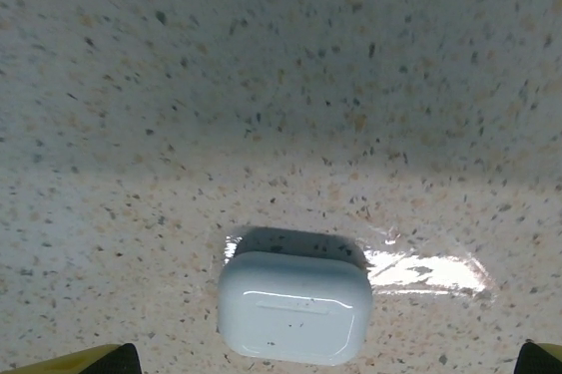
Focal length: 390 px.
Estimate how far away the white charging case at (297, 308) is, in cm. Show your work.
Physical size ≈ 5.7 cm
Edge pixels: (219, 300), (369, 317)
Size in pixels = √((369 - 219)² + (317 - 300)²) = 151 px
Distance = focal length × physical size / size in pixels = 390 × 5.7 / 151 = 14.7 cm
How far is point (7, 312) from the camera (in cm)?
17.4
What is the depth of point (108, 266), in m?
0.165
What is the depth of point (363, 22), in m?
0.131
